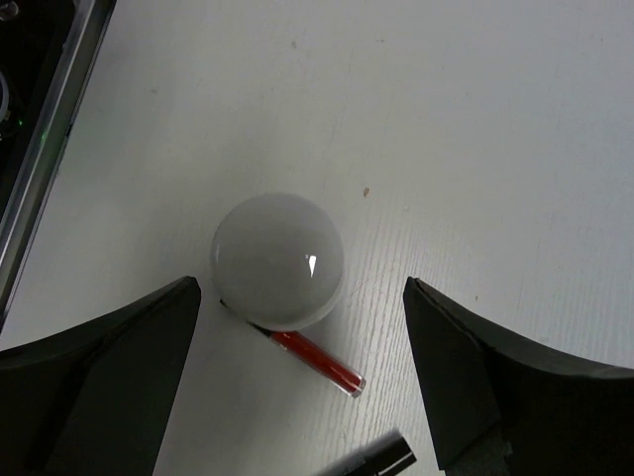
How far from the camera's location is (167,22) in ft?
0.918

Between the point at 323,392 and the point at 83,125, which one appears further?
the point at 83,125

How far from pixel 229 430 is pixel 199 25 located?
0.918 ft

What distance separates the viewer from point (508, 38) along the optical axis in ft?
0.933

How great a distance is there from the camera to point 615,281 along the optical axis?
0.853 feet

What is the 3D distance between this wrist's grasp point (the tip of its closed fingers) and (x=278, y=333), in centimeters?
10.3

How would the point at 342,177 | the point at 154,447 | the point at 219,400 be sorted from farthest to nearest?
the point at 342,177 > the point at 219,400 > the point at 154,447

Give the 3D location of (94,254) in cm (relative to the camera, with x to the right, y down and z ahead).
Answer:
(-14.6, 0.7, 25.3)

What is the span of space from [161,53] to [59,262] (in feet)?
0.529

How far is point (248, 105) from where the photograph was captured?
27.1 centimetres

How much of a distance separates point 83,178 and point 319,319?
0.606 feet

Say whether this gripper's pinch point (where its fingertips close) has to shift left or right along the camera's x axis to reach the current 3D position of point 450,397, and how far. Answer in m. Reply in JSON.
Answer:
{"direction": "right", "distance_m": 0.042}

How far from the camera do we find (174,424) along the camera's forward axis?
239 mm

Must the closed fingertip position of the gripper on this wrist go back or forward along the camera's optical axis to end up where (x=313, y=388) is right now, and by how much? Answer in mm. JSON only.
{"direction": "forward", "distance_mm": 96}

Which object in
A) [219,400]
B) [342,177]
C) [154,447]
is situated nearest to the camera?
[154,447]

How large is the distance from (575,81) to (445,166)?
0.391 feet

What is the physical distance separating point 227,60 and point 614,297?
0.313 meters

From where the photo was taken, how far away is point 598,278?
0.852 ft

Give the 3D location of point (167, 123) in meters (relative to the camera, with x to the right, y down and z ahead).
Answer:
(-0.104, -0.083, 0.268)

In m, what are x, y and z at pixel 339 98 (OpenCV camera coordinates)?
(0.016, -0.103, 0.274)

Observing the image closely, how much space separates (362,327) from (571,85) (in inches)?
9.14

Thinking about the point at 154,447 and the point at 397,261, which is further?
the point at 397,261

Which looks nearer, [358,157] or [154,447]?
[154,447]

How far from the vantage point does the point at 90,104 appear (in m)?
0.268

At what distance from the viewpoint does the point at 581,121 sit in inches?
10.86

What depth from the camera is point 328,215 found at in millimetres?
257

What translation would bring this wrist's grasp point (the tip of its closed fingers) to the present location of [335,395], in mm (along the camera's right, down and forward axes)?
(18, 79, 95)
